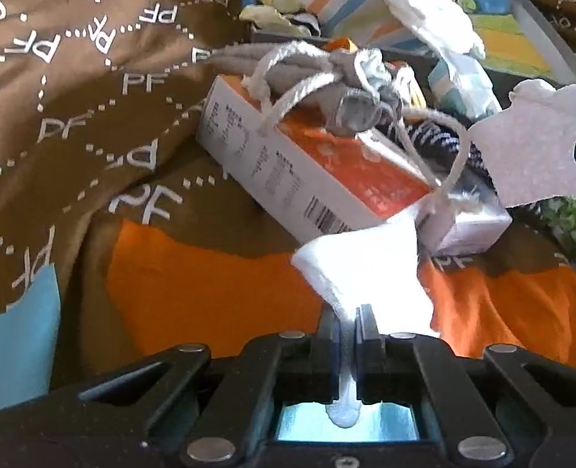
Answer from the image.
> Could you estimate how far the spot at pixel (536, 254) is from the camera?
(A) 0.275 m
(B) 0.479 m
A
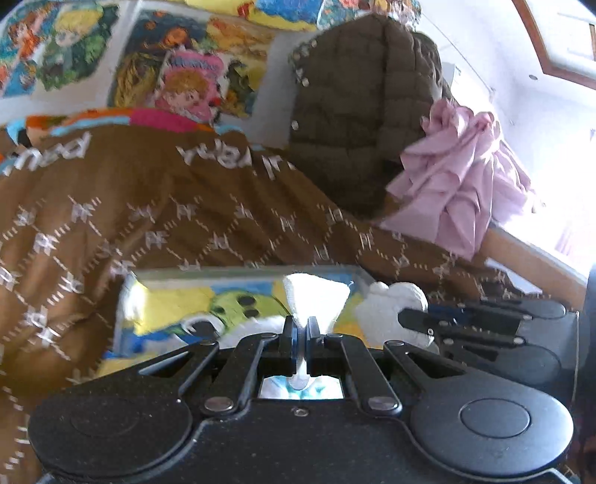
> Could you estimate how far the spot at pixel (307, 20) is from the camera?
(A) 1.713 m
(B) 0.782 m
B
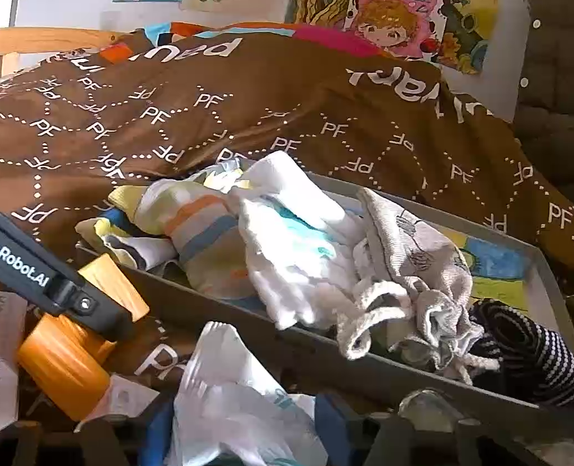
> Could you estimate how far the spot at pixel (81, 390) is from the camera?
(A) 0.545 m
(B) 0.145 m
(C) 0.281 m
B
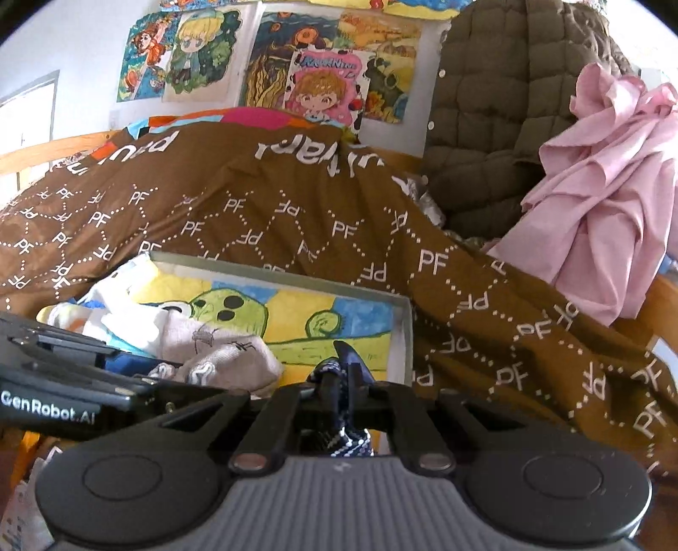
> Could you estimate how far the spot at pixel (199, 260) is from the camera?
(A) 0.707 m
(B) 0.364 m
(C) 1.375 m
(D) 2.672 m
B
